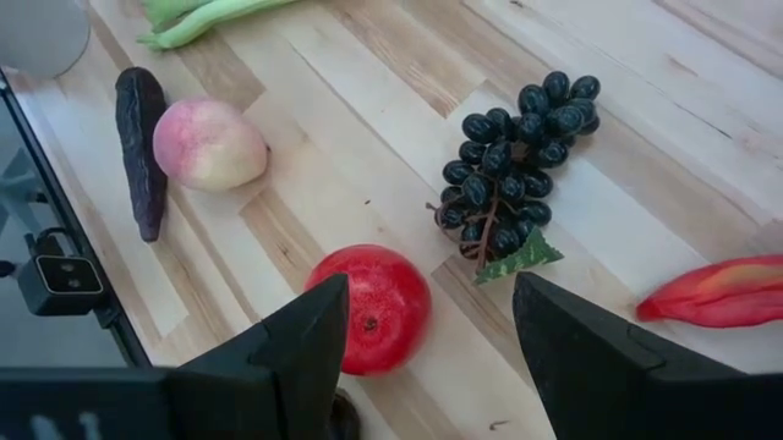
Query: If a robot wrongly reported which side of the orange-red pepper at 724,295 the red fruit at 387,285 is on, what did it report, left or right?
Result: Right.
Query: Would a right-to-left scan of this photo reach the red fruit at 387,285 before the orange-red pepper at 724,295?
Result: No.
